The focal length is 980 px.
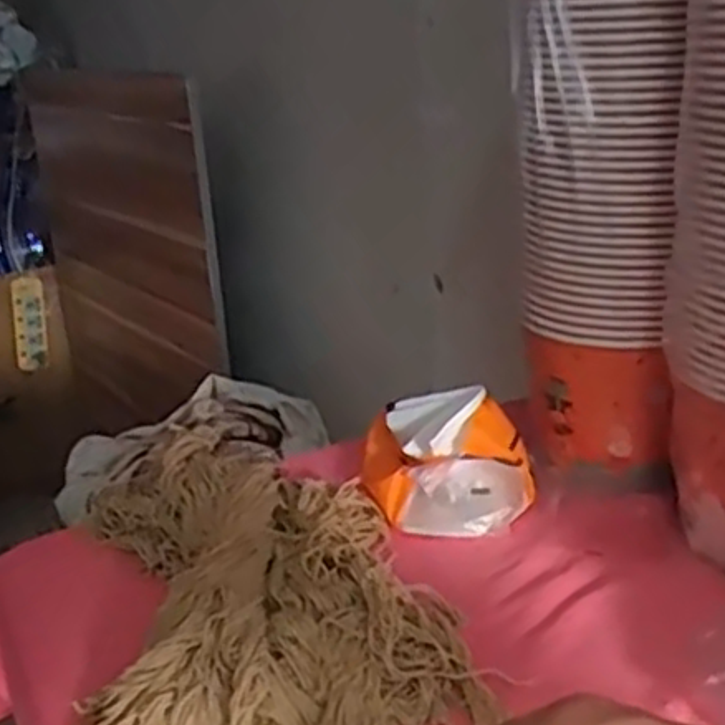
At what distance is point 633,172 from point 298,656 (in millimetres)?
405

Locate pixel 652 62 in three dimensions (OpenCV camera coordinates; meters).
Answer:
(0.199, -0.206, 0.678)

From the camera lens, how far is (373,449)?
2.767 feet

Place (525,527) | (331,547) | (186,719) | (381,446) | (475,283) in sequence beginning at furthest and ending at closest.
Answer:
(475,283) > (381,446) > (525,527) > (331,547) > (186,719)

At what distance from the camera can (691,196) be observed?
640mm

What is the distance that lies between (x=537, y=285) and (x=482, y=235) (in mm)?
619

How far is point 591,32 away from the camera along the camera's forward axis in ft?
2.267

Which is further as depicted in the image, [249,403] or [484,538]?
[249,403]

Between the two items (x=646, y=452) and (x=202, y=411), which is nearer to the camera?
(x=646, y=452)

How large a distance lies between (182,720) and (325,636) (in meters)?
0.095

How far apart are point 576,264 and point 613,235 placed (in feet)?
0.130

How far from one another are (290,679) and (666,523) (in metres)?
0.352

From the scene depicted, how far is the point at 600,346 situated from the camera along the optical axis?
76.3 cm

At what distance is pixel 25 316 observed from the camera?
2393mm

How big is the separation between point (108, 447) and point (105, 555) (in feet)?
2.351

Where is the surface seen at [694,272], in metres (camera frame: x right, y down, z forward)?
(0.220, -0.060, 0.657)

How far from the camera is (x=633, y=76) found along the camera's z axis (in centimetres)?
68.7

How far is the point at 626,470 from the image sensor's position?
2.604 feet

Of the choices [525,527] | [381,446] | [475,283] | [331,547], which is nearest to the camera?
[331,547]

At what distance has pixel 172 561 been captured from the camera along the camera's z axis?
0.728 meters

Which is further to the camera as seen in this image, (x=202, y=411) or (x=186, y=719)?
(x=202, y=411)

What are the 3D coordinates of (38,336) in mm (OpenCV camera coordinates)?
(-805, -64, 2438)

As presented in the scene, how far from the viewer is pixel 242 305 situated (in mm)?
1715
